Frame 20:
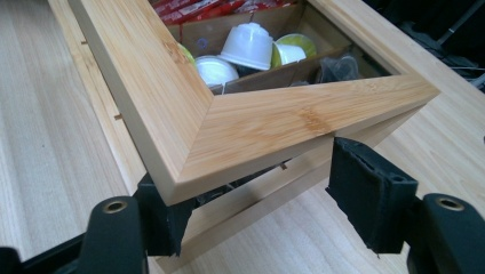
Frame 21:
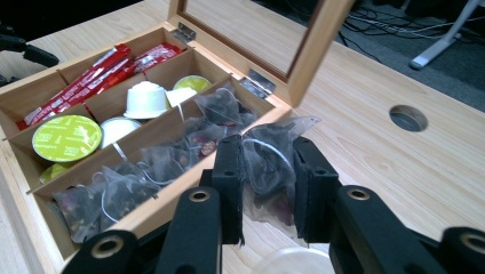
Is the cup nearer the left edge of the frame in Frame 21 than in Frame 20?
Yes.
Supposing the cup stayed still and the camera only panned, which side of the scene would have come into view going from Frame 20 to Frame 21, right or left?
Right.
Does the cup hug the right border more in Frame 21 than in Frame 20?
No.
